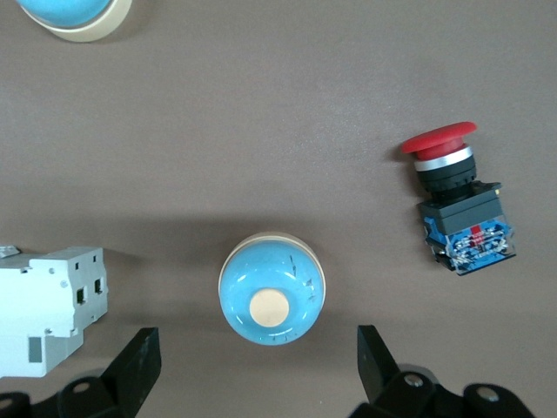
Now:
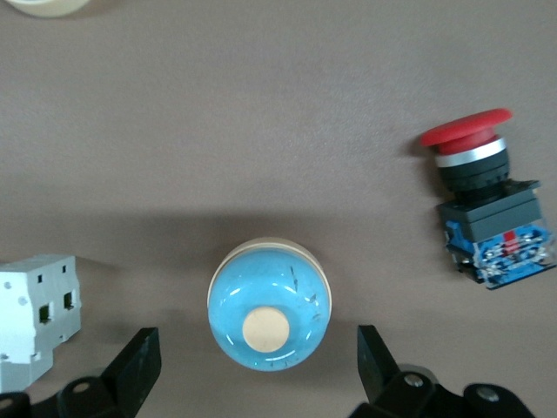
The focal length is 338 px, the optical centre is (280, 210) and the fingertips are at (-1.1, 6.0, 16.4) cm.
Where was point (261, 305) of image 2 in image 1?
[265, 287]
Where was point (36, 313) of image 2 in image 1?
[75, 295]
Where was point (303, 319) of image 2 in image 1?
[300, 299]
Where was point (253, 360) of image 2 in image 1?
[258, 335]
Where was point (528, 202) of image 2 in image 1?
[491, 201]
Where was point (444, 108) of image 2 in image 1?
[423, 119]
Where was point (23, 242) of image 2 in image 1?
[58, 235]
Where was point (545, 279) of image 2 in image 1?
[506, 267]
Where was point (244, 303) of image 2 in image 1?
[251, 286]
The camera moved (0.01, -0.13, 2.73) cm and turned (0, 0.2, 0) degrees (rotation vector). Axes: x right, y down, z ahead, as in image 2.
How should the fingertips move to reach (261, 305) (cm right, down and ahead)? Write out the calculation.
Match in image 1: (265, 287)
Lens distortion: small
Corrected for the turn = (265, 287) rotated by (0, -0.2, 0) degrees = (264, 287)
Disparity in y = 287 - 305 = -18 px
Pixels from centre = 287 - 210 = 77 px
Depth = (focal length * move down - pixels from centre * move ahead) / disparity = (338 * (-0.13) - 77 * 2.73) / (-18) = (-43.94 - 210.21) / (-18) = -254.15 / (-18) = 14.1 cm
Right of the camera = (x - centre x) * depth / focal length = (261 - 280) * 14.1 / 338 = -0.8 cm
Down from the camera = (y - centre y) * depth / focal length = (305 - 210) * 14.1 / 338 = 4.0 cm
From the fingertips = (right, down, depth) - fingertips = (-0.8, 4.0, 14.1) - (-1.1, 6.0, 16.4) = (0.3, -2.0, -2.3) cm
If I closed now, would that point be between the fingertips? no
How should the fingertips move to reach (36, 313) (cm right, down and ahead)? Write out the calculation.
Match in image 1: (75, 295)
Lens distortion: small
Corrected for the turn = (75, 295) rotated by (0, -0.2, 0) degrees = (73, 295)
Disparity in x = 73 - 36 = 37 px
Pixels from centre = 73 - 280 = -207 px
Depth = (focal length * move right - pixels from centre * move ahead) / disparity = (338 * 0.01 - (-207) * 2.73) / 37 = (3.38 - (-565.11)) / 37 = 568.49 / 37 = 15.4 cm
Right of the camera = (x - centre x) * depth / focal length = (36 - 280) * 15.4 / 338 = -11.1 cm
Down from the camera = (y - centre y) * depth / focal length = (313 - 210) * 15.4 / 338 = 4.7 cm
From the fingertips = (right, down, depth) - fingertips = (-11.1, 4.7, 15.4) - (-1.1, 6.0, 16.4) = (-10.0, -1.3, -1.0) cm
If I closed now, would that point be between the fingertips? no
